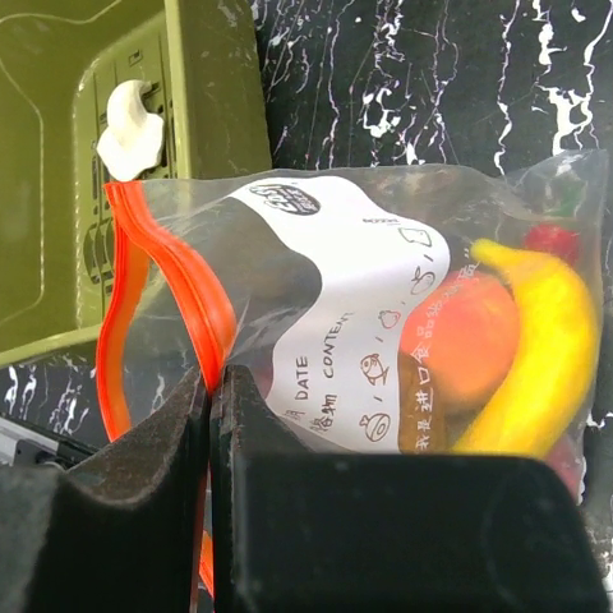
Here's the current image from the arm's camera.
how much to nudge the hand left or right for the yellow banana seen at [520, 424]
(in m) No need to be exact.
0.13 right
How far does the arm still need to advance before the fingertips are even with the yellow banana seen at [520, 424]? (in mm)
31
